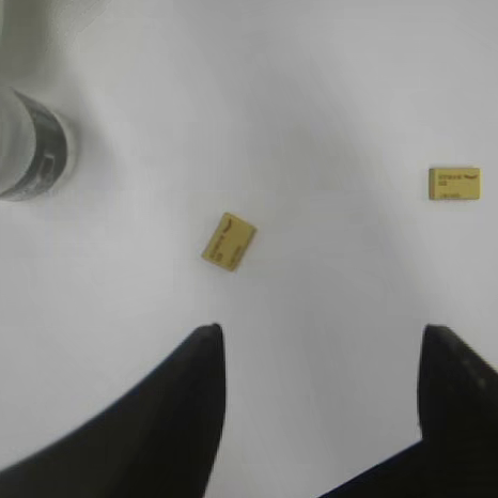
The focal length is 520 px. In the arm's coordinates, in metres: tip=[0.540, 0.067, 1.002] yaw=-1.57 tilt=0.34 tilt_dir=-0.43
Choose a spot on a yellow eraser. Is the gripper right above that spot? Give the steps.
Yellow eraser: at (228, 246)
Going straight down, the gripper lands at: (264, 257)
Offset right in the image ≈ -0.024 m
Offset up in the image ≈ 0.008 m
Image right, in the arm's axes = (cos(yaw), sin(yaw)) = (cos(-1.57), sin(-1.57)) = (0.001, -1.000)
Image up, in the arm's axes = (-sin(yaw), cos(yaw)) = (1.000, 0.001)
Move = offset right × image right + offset up × image up = -0.024 × (0.001, -1.000) + 0.008 × (1.000, 0.001) = (0.008, 0.024) m
New position = tip + move = (0.540, 0.067) + (0.008, 0.024) = (0.548, 0.091) m
Length of the move = √(0.008² + 0.024²) = 0.025 m
Lined up (within 0.02 m)? 0.025 ≥ 0.02, so no
